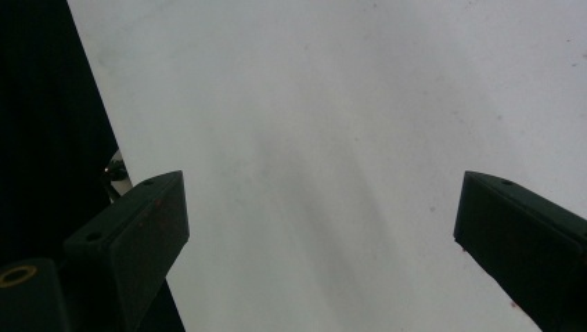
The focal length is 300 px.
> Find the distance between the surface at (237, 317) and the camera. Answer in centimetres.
18.1 centimetres
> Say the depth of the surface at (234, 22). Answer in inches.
7.7 inches
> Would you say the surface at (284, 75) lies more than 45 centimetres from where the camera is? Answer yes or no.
no
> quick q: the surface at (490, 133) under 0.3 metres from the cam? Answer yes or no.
yes
